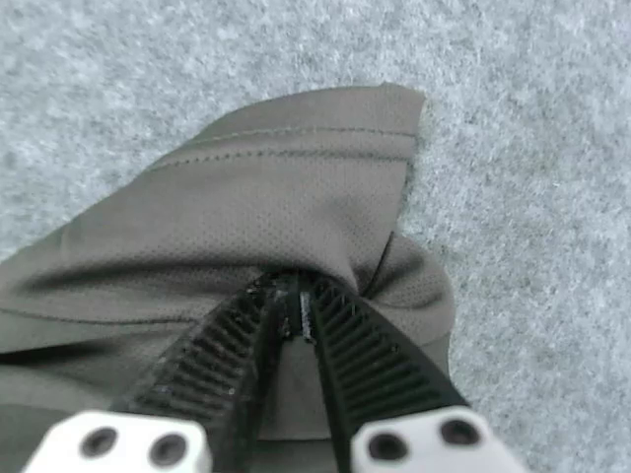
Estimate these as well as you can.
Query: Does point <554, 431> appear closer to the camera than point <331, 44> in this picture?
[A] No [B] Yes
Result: A
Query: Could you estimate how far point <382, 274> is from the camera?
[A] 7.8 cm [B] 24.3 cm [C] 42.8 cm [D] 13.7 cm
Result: D
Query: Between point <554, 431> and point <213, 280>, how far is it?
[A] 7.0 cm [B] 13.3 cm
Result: B
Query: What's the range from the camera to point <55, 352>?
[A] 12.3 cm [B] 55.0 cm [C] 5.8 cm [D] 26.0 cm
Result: A
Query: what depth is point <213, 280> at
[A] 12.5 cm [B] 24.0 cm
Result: A
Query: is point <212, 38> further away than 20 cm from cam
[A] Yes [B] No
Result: B
